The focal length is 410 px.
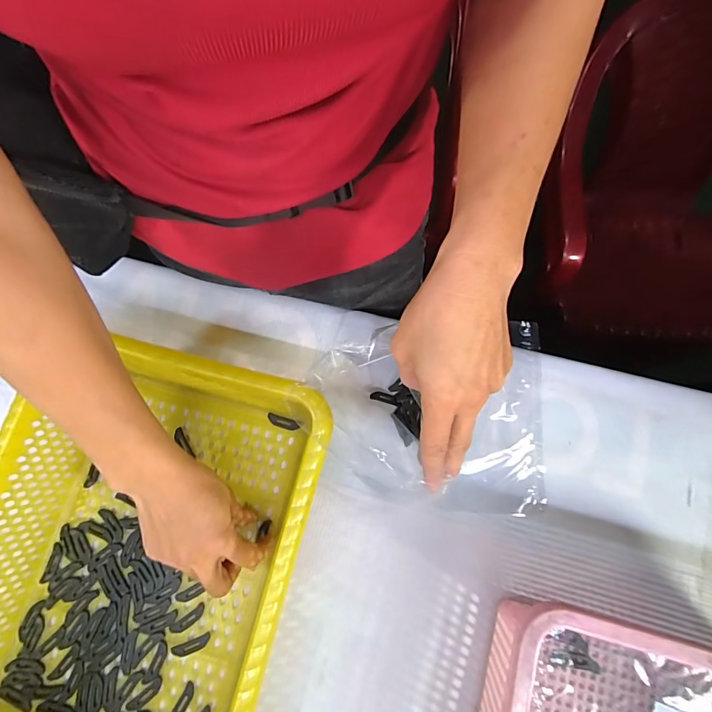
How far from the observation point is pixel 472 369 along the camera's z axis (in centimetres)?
23.7

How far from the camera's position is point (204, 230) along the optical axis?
0.323 meters

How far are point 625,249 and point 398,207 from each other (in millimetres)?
717

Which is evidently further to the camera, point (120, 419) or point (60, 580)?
point (60, 580)

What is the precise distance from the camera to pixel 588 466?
0.413 metres

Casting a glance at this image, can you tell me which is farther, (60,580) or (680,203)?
(680,203)

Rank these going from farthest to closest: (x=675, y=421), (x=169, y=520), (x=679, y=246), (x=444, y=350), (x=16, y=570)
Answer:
(x=679, y=246), (x=675, y=421), (x=16, y=570), (x=169, y=520), (x=444, y=350)

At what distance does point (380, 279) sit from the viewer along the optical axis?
0.405 metres

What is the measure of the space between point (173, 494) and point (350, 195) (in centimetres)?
26.0

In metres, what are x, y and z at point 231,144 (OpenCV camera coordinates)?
(-0.073, -0.124, 0.239)

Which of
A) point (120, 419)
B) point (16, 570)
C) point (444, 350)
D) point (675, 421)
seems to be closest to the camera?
point (444, 350)

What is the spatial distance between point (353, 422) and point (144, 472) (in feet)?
0.639

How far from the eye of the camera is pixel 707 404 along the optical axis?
1.435ft

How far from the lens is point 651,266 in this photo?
839 mm

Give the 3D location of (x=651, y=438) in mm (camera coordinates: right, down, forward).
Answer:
(306, 85, 422)

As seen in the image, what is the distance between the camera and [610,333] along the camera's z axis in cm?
80.2

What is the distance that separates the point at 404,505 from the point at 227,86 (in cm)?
36.3

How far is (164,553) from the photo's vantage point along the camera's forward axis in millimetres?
317

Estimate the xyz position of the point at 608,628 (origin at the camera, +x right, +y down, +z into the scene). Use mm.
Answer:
(161, 174, 261)

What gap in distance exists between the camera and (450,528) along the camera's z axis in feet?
1.300

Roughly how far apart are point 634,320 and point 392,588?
0.721 meters

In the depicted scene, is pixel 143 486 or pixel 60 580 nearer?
pixel 143 486

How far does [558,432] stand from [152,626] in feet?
1.413
